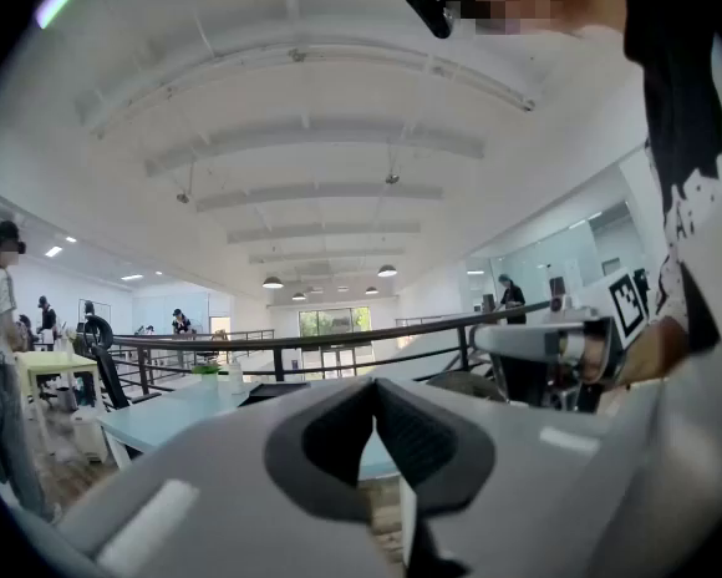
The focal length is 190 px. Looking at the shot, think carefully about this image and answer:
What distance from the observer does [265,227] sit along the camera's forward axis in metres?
4.643

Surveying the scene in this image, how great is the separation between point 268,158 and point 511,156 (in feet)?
13.929

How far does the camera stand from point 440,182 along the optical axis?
3.647m

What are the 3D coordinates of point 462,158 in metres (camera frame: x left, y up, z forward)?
(-1.914, 2.496, 2.863)

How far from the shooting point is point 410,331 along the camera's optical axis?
137.4cm

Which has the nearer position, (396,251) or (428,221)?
(428,221)

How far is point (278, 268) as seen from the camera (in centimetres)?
639.1

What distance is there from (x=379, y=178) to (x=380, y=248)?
2780 millimetres

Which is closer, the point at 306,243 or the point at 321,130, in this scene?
the point at 321,130

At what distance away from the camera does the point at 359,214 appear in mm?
4638

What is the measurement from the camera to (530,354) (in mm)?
108

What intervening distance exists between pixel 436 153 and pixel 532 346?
12.671ft

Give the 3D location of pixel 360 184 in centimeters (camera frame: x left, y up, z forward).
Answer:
(2.9, 226.7, 377.2)

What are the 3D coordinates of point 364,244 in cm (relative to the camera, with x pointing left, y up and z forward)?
(-9.7, 144.4, 601.0)

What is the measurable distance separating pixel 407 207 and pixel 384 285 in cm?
308.0

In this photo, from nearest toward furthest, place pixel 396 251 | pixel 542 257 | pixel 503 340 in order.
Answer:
pixel 503 340 → pixel 542 257 → pixel 396 251

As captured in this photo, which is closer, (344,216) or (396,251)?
(344,216)

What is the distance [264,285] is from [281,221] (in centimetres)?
173.3

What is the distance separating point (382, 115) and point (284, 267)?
5.534 metres

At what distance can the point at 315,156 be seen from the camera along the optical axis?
2.800 metres

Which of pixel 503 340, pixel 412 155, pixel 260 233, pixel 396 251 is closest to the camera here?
pixel 503 340

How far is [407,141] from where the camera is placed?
2.455m

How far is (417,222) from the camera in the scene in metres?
5.225
